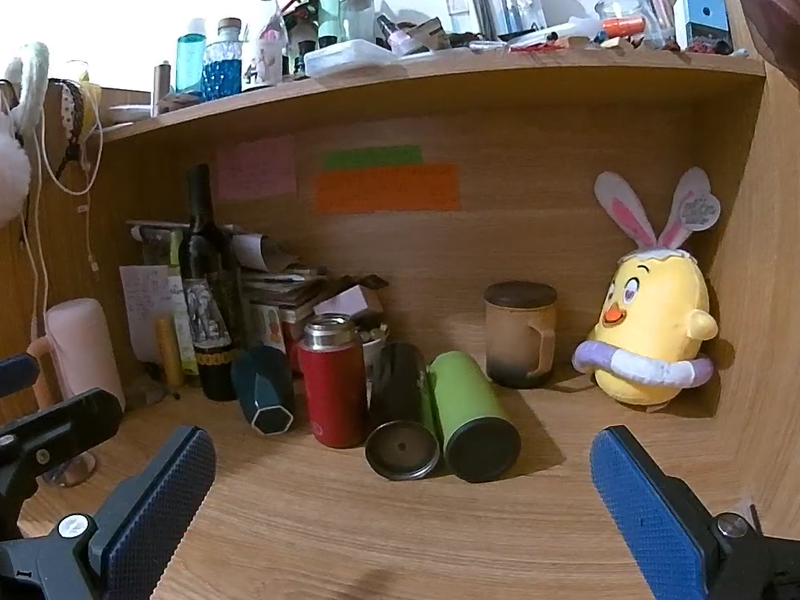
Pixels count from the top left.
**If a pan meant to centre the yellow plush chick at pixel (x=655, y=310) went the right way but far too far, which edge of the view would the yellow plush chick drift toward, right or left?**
left

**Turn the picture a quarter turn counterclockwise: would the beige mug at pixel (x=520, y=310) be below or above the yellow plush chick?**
below

